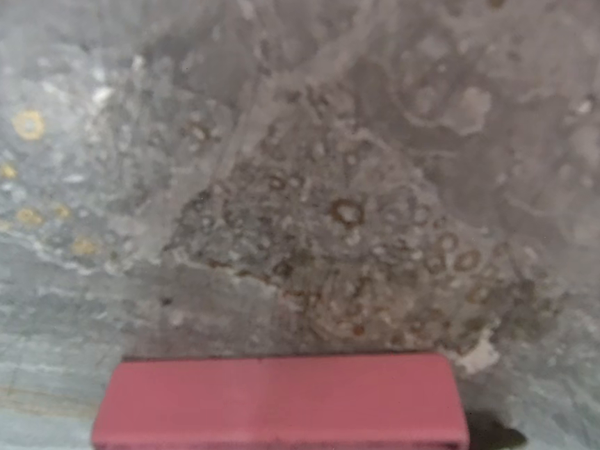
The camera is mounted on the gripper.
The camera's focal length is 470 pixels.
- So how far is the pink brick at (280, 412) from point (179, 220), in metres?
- roughly 0.033 metres
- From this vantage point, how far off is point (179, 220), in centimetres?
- I'd say 6.8 centimetres.
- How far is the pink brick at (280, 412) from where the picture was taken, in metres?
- 0.077 metres, roughly.
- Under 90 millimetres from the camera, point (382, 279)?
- yes
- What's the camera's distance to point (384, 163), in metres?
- Maybe 0.062 metres.
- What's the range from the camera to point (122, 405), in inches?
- The camera is 3.1 inches from point (122, 405).
